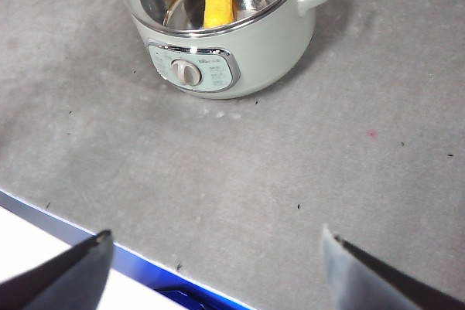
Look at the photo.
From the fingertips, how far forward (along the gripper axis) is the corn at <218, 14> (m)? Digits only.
0.396
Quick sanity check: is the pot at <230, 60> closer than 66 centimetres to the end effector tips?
Yes
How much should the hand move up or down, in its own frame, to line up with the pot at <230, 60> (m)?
0.045 up
